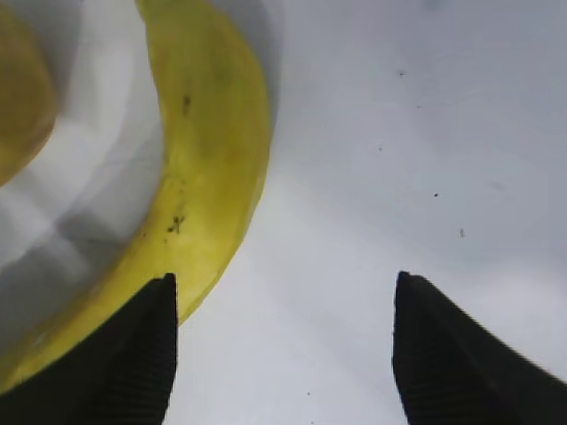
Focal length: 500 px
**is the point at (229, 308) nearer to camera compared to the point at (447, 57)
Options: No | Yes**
No

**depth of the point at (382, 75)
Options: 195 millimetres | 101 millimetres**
195 millimetres

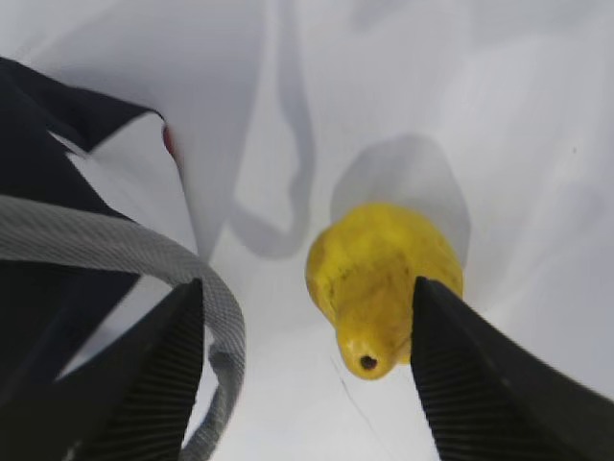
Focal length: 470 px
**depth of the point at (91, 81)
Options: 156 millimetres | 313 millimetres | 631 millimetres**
313 millimetres

